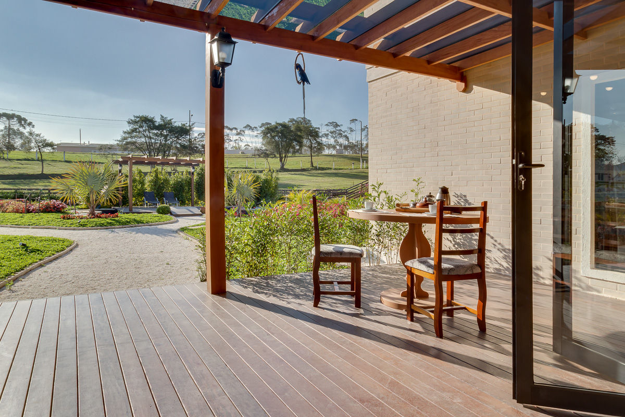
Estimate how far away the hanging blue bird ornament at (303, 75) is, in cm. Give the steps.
Opposite edges: (296, 63), (304, 83)
Actual size ≈ 22.5 cm
Size in pixels = sqrt((304 - 296)^2 + (83 - 63)^2) = 22 px
Focal length ≈ 350 px
Distance from the camera = focal length * actual size / size in pixels = 350 * 22.5 / 22 = 358.0 cm
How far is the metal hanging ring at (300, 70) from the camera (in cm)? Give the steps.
Opposite edges: (297, 53), (304, 84)
Actual size ≈ 33.4 cm
Size in pixels = sqrt((304 - 297)^2 + (84 - 53)^2) = 32 px
Distance from the camera = focal length * actual size / size in pixels = 350 * 33.4 / 32 = 365.3 cm
